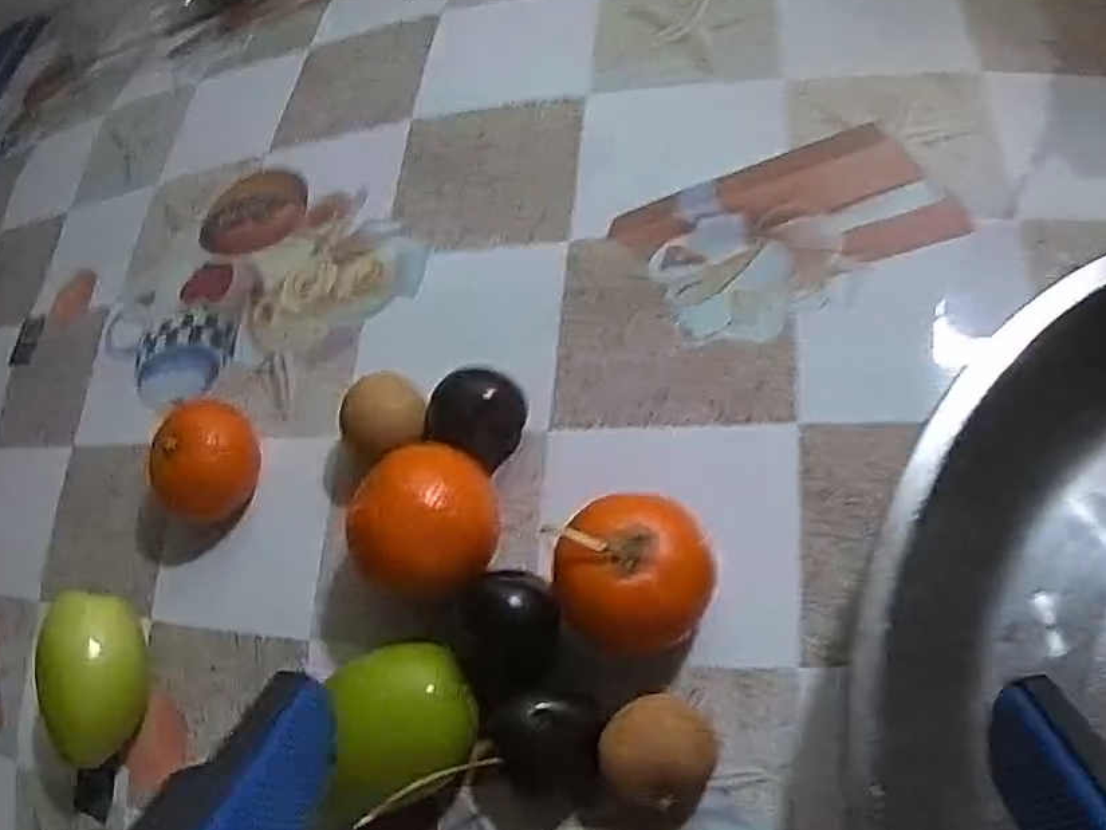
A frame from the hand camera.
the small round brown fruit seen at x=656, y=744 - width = 2.5 cm
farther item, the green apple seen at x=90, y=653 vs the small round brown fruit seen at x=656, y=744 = the green apple
